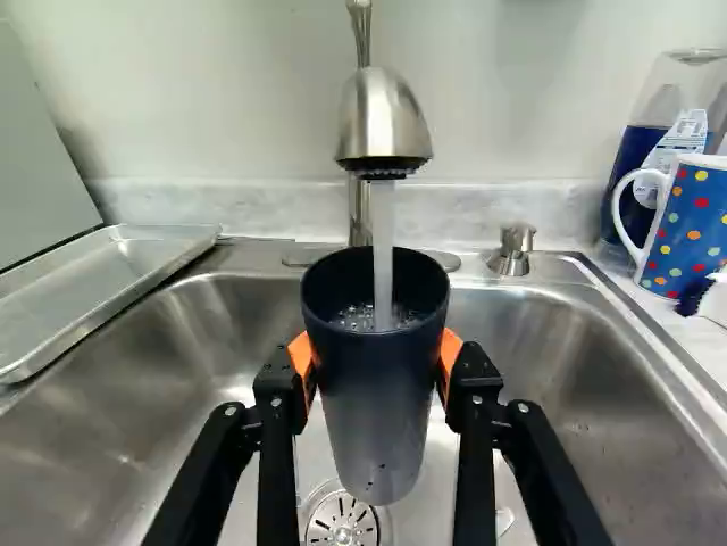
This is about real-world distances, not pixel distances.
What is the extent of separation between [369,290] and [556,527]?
0.132 m

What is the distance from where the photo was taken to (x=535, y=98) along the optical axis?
36.0cm

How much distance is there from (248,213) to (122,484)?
0.400 metres

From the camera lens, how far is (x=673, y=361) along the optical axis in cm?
24.1

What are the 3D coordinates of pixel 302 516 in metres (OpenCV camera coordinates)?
(-0.087, 0.280, 0.327)

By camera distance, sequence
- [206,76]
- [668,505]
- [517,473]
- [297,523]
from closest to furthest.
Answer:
[297,523], [517,473], [668,505], [206,76]

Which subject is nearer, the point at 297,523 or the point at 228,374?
the point at 297,523

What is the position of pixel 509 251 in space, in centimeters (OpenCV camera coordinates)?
(17.8, -4.4, 35.8)

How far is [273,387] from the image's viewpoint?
0.402 ft

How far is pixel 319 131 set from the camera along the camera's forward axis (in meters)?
0.415

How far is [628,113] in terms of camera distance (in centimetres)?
35.4

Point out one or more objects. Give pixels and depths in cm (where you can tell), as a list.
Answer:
- cup (375, 411)
- sink (194, 354): 39.9 cm
- slotted drain (343, 522): 32.3 cm
- blue mug (692, 233)
- tray (97, 290): 36.7 cm
- brushed-metal tap (385, 120): 12.8 cm

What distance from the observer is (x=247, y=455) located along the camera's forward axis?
0.381ft

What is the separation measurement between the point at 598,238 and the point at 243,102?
57.9 cm

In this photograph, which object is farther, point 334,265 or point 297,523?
point 334,265

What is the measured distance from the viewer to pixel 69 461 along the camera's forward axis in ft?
0.841

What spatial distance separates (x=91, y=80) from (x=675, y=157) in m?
0.797

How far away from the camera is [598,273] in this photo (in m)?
0.362
